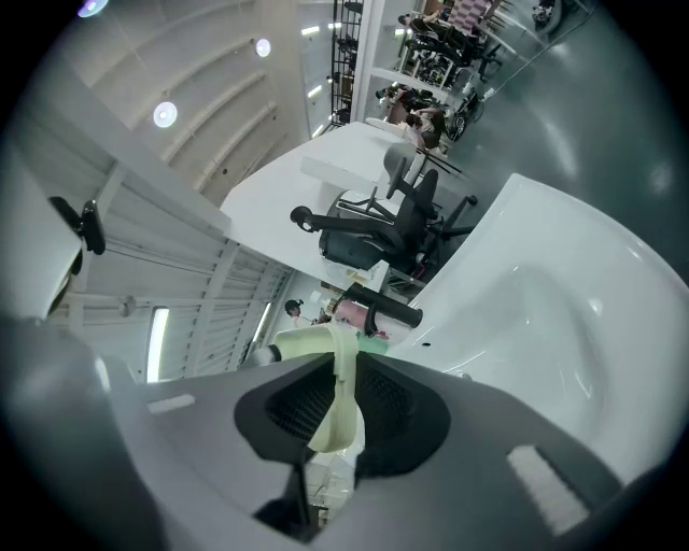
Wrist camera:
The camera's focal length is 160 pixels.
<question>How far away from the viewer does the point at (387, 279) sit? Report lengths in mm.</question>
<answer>approximately 972 mm</answer>
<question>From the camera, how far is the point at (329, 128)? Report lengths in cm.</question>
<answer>approximately 498.0 cm</answer>
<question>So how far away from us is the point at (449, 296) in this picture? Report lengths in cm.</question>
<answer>approximately 28.0 cm</answer>
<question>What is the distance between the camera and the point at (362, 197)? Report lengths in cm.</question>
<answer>approximately 152.4 cm</answer>
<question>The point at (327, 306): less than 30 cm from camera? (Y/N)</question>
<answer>N</answer>
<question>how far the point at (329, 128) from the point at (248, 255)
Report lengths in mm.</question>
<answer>approximately 5721 mm</answer>
